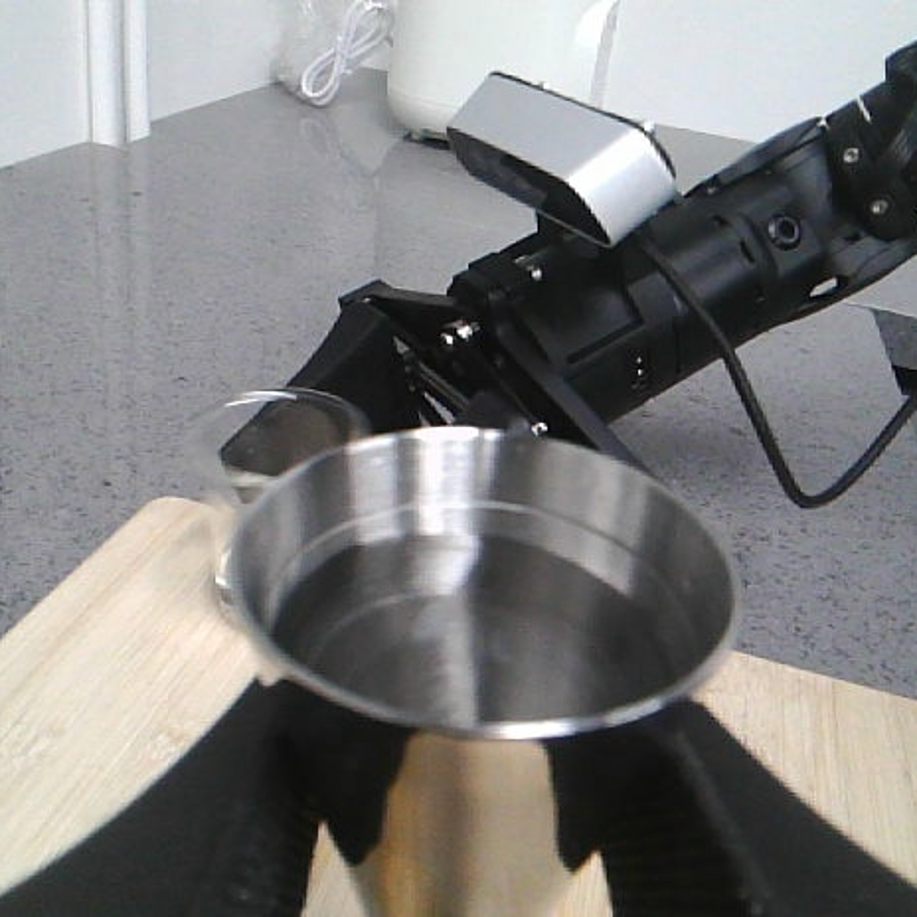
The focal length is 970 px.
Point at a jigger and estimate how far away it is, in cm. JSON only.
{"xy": [475, 603], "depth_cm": 11.5}
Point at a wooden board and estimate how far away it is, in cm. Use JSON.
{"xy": [93, 696], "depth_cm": 26.7}
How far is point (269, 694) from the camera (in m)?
0.095
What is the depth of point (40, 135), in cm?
74.7
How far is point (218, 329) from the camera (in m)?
0.530
